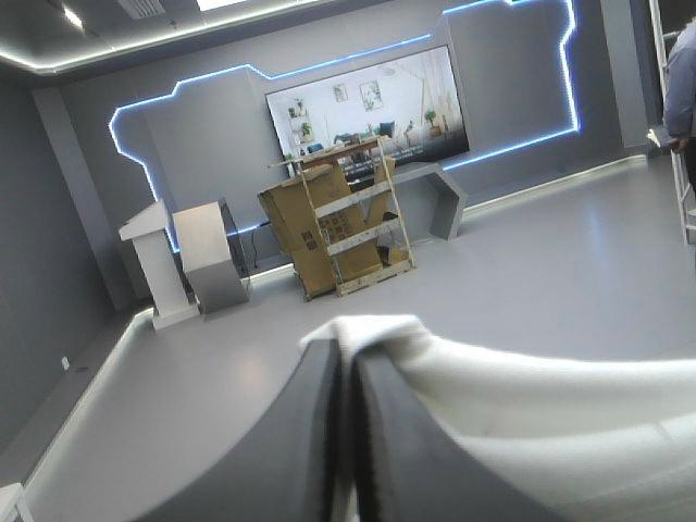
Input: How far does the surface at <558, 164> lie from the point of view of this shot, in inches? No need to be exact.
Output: 249 inches.
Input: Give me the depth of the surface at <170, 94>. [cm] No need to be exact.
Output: 591 centimetres.
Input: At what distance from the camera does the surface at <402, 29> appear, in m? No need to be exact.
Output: 6.10 metres.
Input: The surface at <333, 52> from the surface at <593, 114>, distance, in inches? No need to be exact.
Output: 122 inches.
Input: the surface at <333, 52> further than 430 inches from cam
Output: No.
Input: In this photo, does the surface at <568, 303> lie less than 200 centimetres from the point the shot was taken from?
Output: No.
